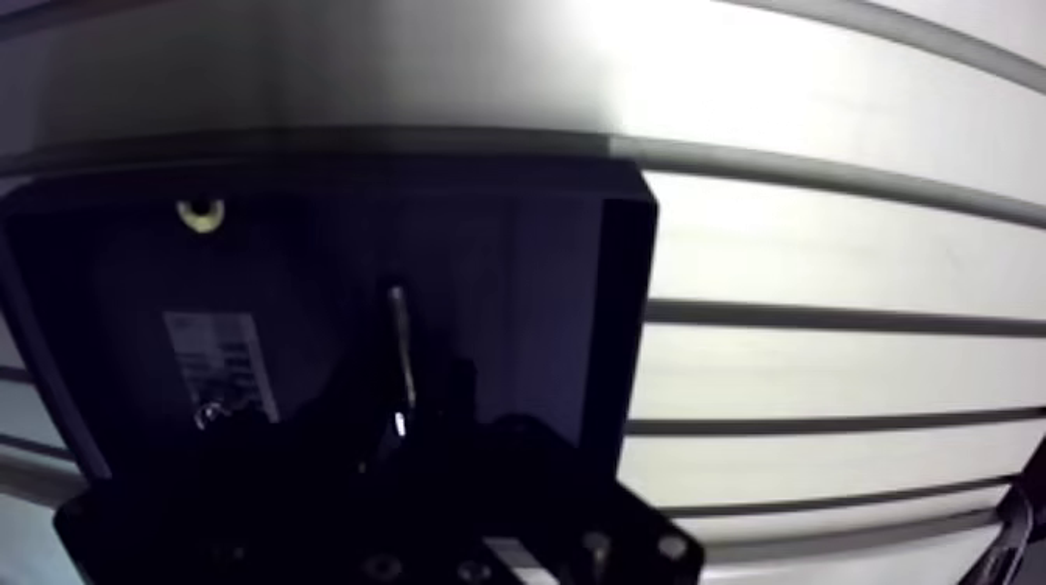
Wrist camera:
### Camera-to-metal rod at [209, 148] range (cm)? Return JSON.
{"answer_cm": 15.7}

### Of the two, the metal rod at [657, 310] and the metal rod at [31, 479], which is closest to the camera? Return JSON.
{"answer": "metal rod at [657, 310]"}

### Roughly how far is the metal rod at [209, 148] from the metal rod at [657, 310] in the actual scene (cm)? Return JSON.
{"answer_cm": 14.8}

